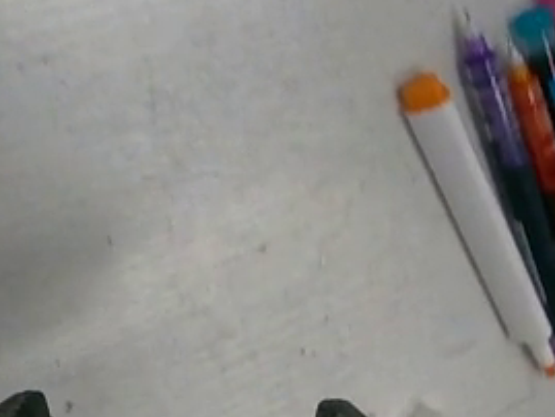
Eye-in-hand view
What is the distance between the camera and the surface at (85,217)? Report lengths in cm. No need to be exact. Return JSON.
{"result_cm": 20}
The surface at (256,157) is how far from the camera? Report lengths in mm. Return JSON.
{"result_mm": 219}
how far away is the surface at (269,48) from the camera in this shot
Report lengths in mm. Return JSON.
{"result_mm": 216}
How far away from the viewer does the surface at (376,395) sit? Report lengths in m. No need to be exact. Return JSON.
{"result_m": 0.25}
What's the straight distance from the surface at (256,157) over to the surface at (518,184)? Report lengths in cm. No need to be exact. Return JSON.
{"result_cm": 8}
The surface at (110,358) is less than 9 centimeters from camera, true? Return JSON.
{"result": false}
